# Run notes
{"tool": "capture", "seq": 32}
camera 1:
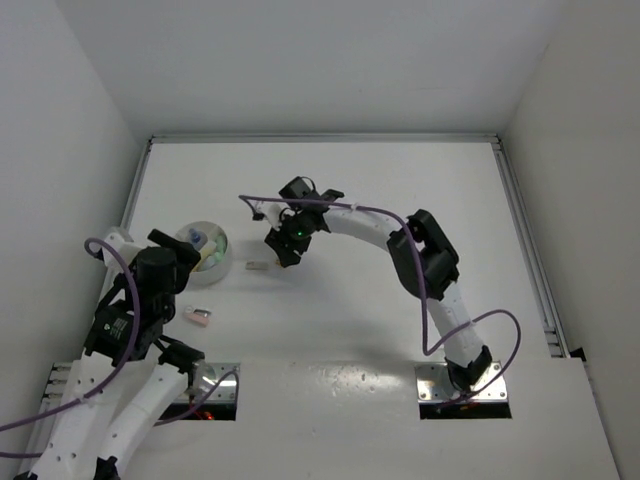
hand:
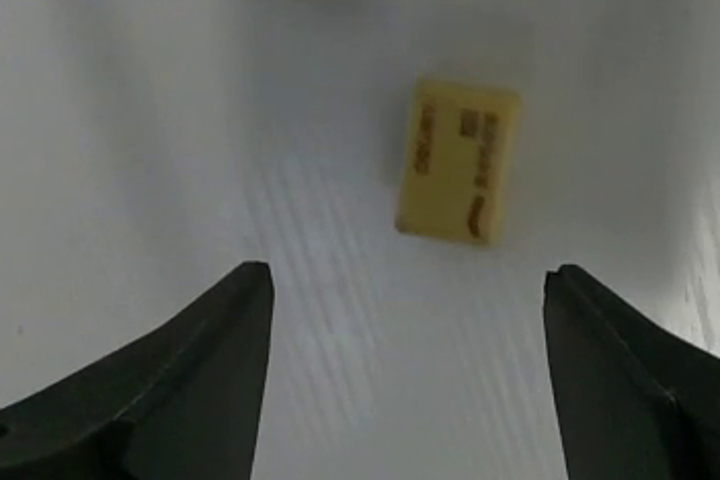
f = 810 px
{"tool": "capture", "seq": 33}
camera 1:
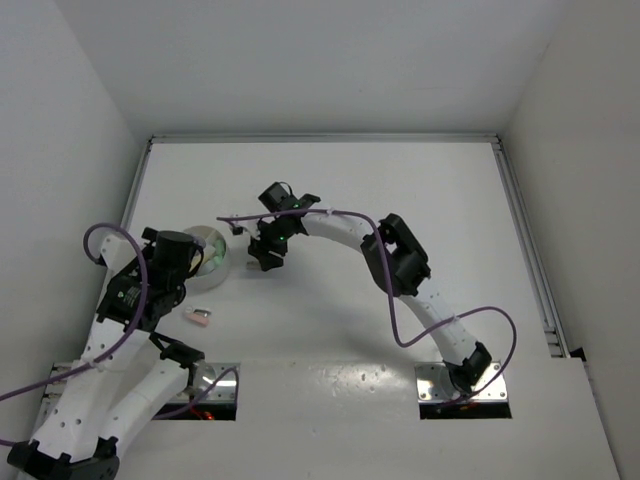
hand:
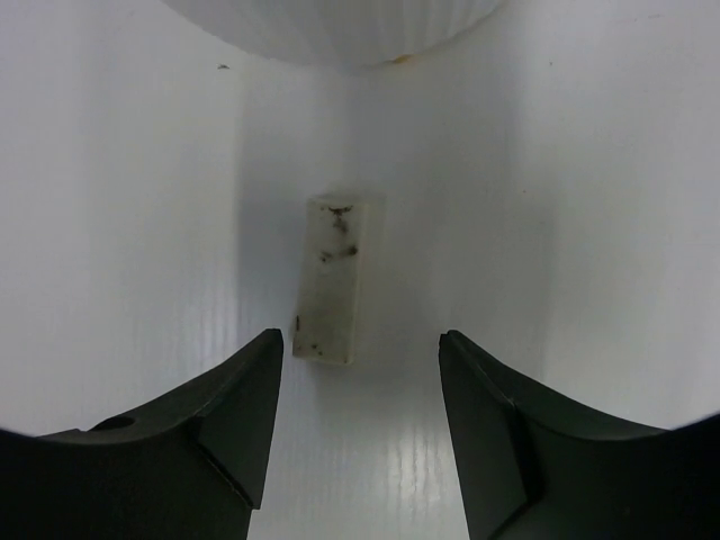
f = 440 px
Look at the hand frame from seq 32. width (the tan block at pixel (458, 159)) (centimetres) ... 2.1
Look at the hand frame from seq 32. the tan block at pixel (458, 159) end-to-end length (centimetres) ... 3.3
